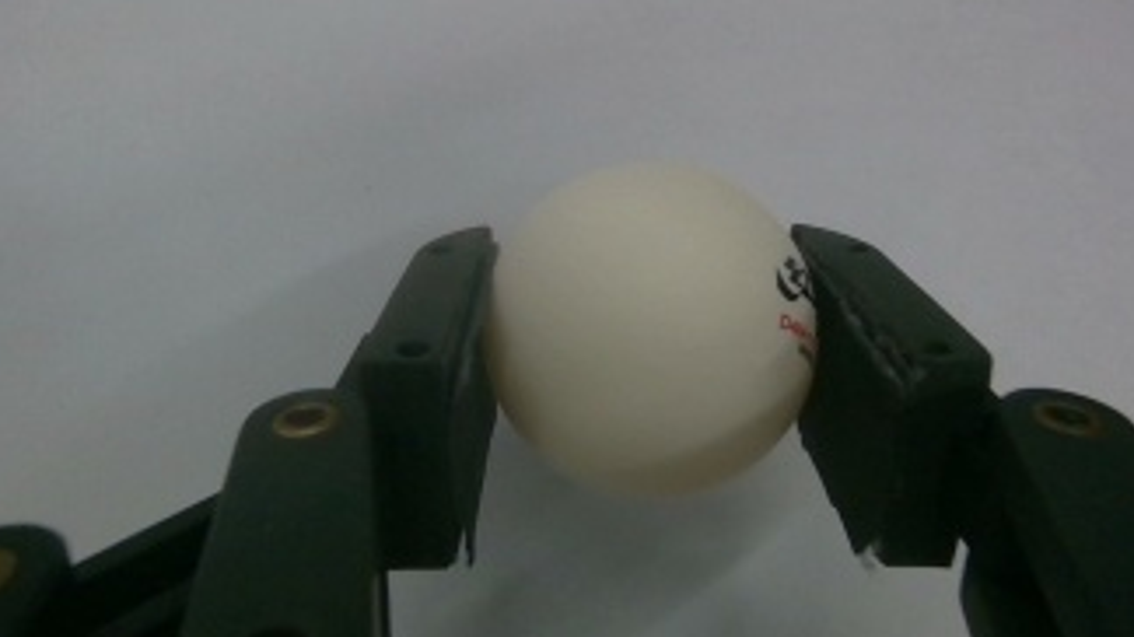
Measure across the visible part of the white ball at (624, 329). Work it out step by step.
Real size ≈ 3.2 cm
Endpoints: (488, 329), (813, 329)
Apparent size = 813 − 488 = 325 px
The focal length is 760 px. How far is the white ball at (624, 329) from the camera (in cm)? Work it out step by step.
Depth = focal length × real size ÷ apparent size = 760 × 3.2 ÷ 325 = 7.5 cm
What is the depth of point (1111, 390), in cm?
14.3
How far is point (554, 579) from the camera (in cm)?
11.3
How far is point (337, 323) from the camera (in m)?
0.129
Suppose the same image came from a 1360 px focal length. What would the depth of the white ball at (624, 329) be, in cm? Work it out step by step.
Depth = focal length × real size ÷ apparent size = 1360 × 3.2 ÷ 325 = 13.4 cm
